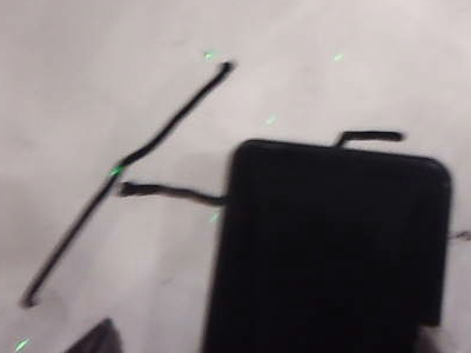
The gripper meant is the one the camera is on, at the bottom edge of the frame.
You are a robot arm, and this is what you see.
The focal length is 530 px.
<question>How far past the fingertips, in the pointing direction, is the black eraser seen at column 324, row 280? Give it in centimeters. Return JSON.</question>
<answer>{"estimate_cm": 2.9}</answer>
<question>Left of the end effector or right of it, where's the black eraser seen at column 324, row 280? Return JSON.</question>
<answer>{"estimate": "right"}</answer>
